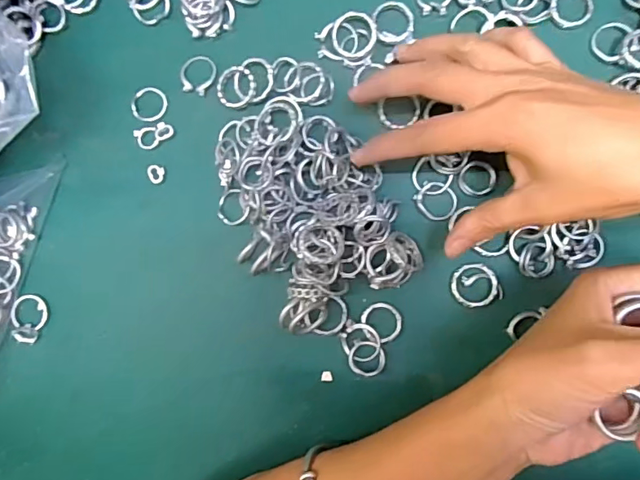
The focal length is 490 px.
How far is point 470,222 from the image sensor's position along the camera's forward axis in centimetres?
24.6

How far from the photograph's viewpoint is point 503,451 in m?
0.21

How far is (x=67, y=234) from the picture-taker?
11.57 inches

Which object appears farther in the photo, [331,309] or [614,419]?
[331,309]

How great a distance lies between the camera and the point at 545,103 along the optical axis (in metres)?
0.20

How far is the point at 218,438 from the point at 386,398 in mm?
103

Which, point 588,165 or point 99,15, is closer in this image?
point 588,165

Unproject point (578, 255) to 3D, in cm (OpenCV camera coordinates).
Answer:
(14.1, 0.9, 27.2)

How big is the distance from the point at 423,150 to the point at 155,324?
0.611 feet

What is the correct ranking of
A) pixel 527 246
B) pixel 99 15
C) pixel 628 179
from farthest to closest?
pixel 99 15
pixel 527 246
pixel 628 179

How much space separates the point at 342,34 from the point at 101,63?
0.15m

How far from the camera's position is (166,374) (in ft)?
0.96

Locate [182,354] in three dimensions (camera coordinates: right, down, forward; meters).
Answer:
(-0.084, 0.069, 0.293)

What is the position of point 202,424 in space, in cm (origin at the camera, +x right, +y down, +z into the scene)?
(-7.1, 11.1, 28.9)

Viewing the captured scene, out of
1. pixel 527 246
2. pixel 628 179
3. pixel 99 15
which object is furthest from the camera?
pixel 99 15

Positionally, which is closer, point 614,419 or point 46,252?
point 614,419

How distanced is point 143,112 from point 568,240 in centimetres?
25.5

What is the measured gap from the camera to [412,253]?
0.28m

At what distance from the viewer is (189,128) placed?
29.3 centimetres

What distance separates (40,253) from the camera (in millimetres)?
293

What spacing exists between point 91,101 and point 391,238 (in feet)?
0.65

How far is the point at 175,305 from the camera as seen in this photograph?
11.58 inches

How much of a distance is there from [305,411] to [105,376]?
123 mm
